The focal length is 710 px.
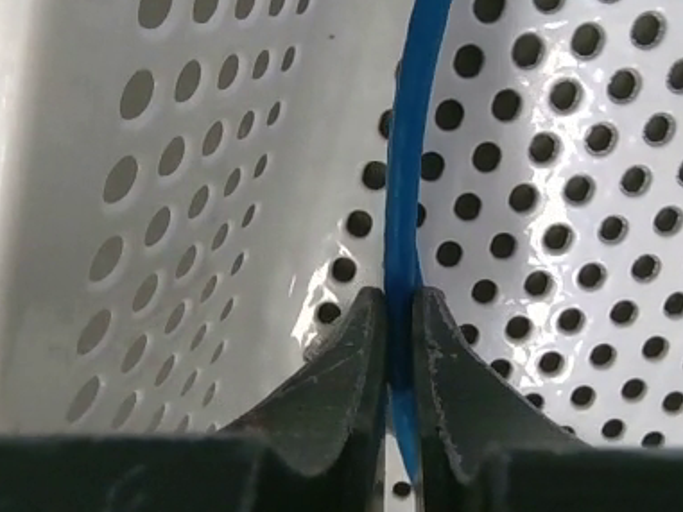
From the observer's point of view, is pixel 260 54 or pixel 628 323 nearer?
pixel 260 54

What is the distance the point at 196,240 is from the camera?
128 millimetres

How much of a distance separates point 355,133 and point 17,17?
0.09 metres

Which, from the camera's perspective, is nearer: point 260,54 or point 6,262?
point 6,262

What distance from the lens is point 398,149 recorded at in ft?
0.42

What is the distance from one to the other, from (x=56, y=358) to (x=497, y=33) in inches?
3.97

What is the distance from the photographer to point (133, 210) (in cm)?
10.2

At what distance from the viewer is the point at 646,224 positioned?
5.93 inches

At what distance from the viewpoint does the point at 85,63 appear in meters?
0.08

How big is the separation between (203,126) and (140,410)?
5.4 cm

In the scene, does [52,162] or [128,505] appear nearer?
[128,505]

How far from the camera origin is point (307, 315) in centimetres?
17.1

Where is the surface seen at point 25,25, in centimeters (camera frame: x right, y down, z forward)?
(-3.0, -2.2, 6.9)

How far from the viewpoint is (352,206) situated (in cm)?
15.9

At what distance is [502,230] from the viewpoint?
0.512ft

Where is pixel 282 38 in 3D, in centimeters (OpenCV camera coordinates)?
(-1.1, -4.0, 12.8)

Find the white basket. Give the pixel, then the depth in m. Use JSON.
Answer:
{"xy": [65, 133], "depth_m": 0.081}

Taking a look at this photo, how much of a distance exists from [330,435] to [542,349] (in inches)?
3.93

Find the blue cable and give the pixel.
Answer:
(425, 43)
